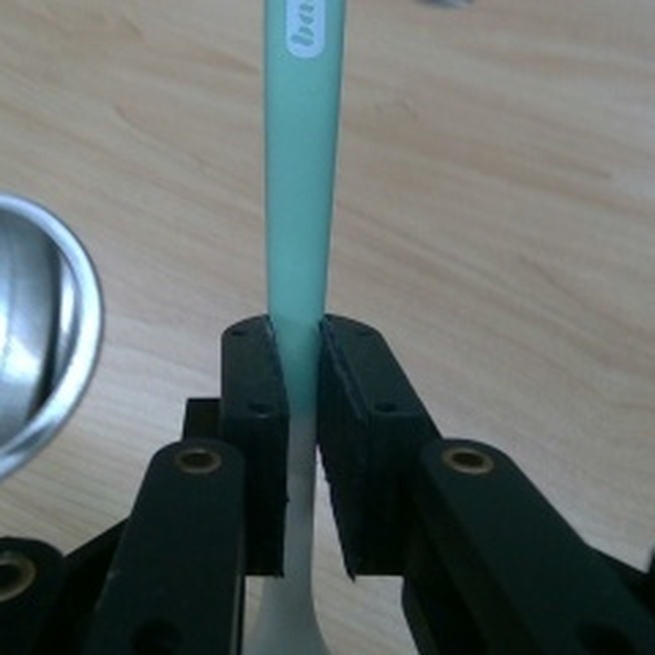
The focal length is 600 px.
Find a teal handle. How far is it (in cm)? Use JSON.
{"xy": [307, 197], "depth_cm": 9.0}
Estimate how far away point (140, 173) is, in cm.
29.0
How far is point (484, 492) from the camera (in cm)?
6.4
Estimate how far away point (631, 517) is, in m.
0.22
